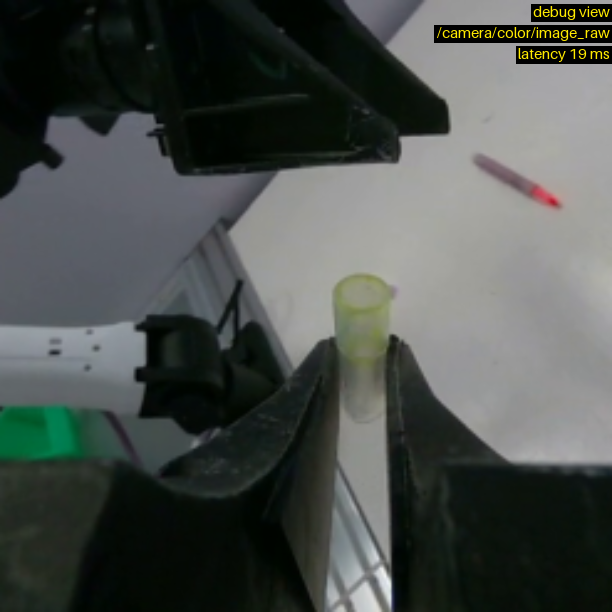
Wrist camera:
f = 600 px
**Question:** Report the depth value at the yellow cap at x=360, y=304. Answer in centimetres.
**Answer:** 12.7 cm

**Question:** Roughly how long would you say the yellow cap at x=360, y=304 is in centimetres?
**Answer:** 2.0 cm

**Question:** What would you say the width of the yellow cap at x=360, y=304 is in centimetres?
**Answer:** 1.2 cm

